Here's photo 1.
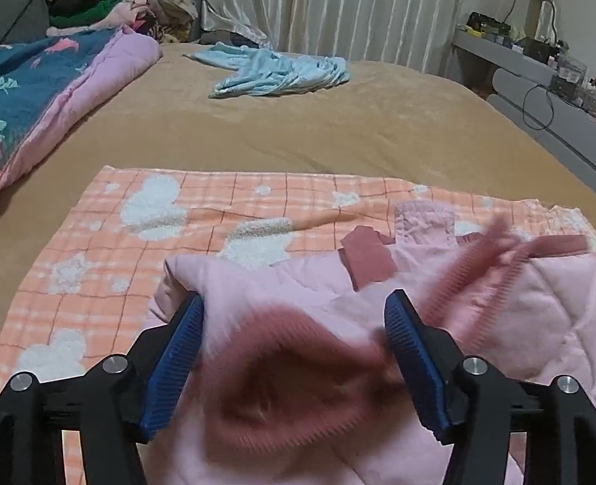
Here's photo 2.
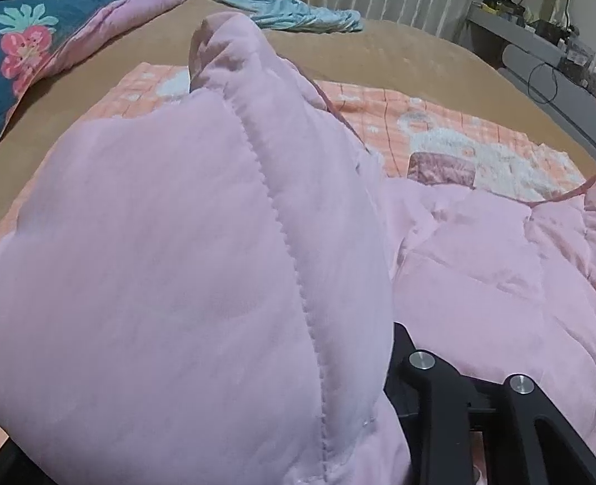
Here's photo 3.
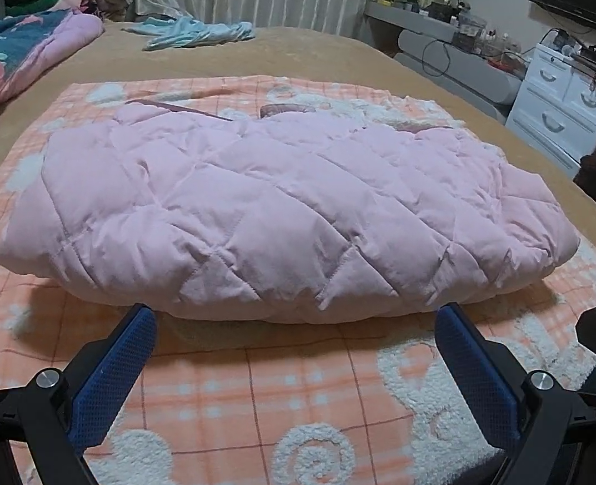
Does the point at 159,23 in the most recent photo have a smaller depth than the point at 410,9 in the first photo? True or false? true
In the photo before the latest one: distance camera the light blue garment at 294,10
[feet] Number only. 3
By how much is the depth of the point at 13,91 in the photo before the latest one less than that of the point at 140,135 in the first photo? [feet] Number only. 1
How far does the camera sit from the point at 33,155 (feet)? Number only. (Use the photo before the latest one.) 1
